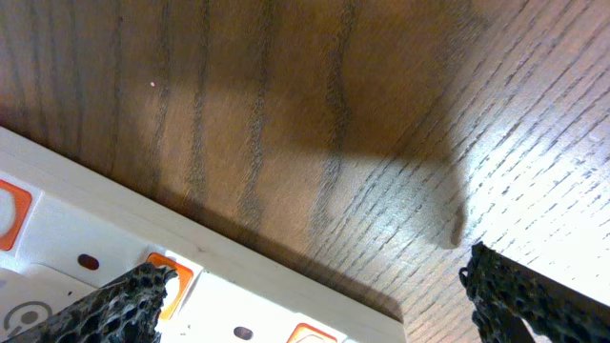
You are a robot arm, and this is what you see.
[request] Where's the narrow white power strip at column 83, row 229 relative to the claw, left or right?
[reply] left
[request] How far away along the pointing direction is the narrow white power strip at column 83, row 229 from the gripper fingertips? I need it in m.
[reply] 0.006
